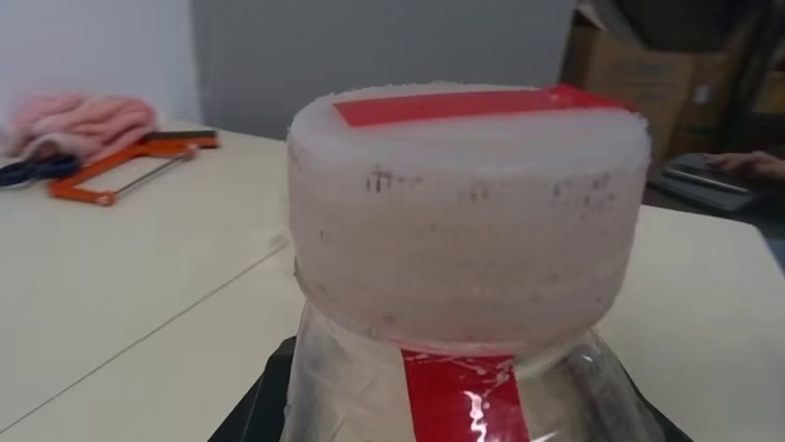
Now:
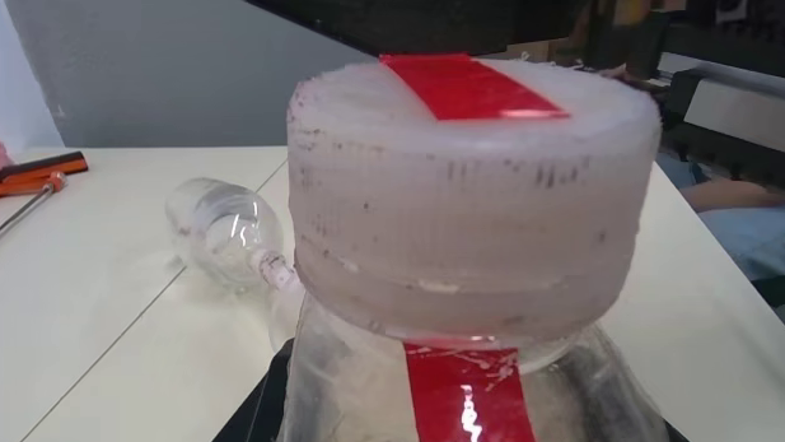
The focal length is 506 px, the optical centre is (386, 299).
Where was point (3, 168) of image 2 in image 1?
[150, 132]
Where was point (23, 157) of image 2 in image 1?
[169, 126]
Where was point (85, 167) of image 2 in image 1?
[217, 145]
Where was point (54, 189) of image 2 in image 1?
[187, 157]
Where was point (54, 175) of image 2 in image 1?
[189, 146]
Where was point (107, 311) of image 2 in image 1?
[210, 268]
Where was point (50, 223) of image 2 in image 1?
[177, 185]
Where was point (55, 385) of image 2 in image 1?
[154, 318]
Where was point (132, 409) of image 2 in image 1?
[215, 354]
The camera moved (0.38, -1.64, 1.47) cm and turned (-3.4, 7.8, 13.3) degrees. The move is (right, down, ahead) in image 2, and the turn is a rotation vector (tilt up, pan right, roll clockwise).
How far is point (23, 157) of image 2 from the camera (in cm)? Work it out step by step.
In image 1: (169, 126)
Lens distortion: small
With the camera's turn undone = (169, 126) rotated by (3.4, -7.8, -13.3) degrees = (34, 146)
Shift in x = 34 − 23 = 11 px
Pixels from centre = 34 − 386 = -352 px
Depth = (focal length × move right − pixels from centre × move ahead) / shift = (506 × 0.38 − (-352) × 1.47) / 11 = (192.28 − (-517.44)) / 11 = 709.72 / 11 = 64.5 cm
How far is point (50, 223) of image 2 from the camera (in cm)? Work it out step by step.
In image 1: (177, 185)
Lens distortion: small
With the camera's turn undone = (177, 185) rotated by (3.4, -7.8, -13.3) degrees = (61, 208)
Shift in y = 208 − 223 = -15 px
Pixels from centre = 208 − 299 = -91 px
Depth = (focal length × move down − pixels from centre × move ahead) / shift = (506 × (-1.64) − (-91) × 1.47) / (-15) = (-829.84 − (-133.77)) / (-15) = -696.07 / (-15) = 46.4 cm
